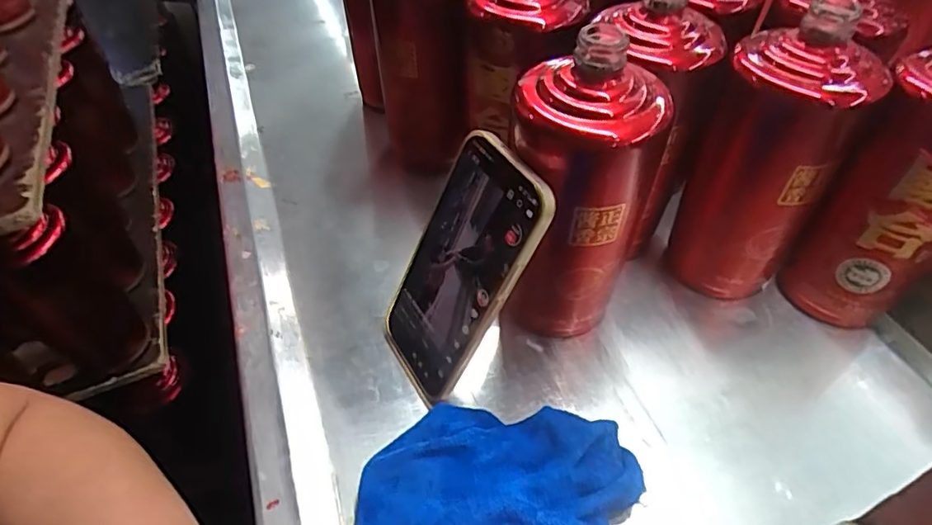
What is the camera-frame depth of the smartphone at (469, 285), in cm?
33.7
